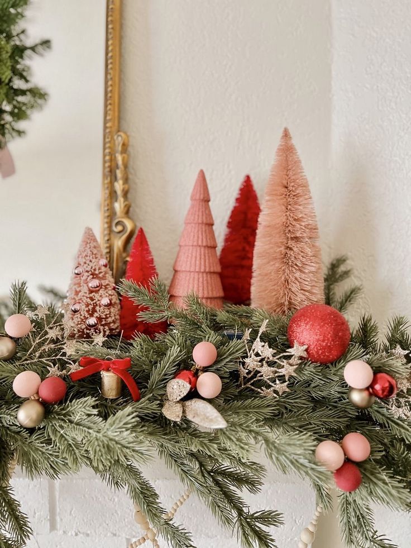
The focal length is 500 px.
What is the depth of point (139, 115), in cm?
91.4
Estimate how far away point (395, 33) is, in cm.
88.2
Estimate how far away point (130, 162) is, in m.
0.916
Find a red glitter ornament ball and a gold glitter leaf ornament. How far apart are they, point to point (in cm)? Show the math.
Red glitter ornament ball: at (320, 332), depth ≈ 64.1 cm
Gold glitter leaf ornament: at (203, 414), depth ≈ 58.7 cm
Offset across the image ≈ 17.5 cm
Depth offset = 64.1 - 58.7 = 5.4 cm
Straight-line distance = √(offset across the image² + depth offset²) = √(17.5² + 5.4²) = 18.3 cm
